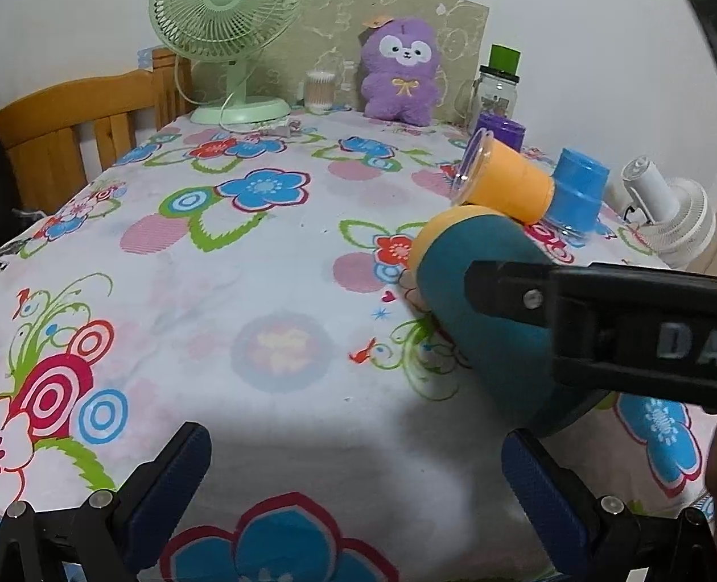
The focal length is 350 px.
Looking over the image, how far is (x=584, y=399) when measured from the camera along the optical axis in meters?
0.10

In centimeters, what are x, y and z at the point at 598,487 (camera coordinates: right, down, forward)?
(11.2, 8.7, 11.3)

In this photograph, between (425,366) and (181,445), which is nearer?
(181,445)

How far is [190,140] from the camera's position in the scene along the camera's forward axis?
40.9 cm

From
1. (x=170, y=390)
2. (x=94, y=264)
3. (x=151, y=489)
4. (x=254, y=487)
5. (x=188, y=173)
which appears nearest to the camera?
(x=151, y=489)

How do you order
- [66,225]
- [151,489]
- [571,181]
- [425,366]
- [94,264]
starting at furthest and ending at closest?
[571,181] → [66,225] → [94,264] → [425,366] → [151,489]

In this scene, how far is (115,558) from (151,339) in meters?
0.13

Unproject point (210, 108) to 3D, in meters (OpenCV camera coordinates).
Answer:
(-0.241, -0.308, 0.487)

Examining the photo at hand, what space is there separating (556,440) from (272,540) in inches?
5.10

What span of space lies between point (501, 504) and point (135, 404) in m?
0.16

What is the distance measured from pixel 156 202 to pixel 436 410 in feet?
0.90

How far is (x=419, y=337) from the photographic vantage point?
0.574ft

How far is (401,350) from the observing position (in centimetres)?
16.7

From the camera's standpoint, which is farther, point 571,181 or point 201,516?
point 571,181

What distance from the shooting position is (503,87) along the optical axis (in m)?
0.49

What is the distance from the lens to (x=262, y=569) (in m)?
0.08

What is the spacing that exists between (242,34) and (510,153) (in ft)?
1.29

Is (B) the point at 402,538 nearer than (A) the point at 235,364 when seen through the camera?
Yes

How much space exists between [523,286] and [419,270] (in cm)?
8.4

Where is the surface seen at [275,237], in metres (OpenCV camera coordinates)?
(-0.056, -0.037, 0.232)

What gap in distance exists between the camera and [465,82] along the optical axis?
60.9 cm

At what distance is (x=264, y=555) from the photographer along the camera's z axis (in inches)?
3.44

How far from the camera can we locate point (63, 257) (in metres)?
0.20
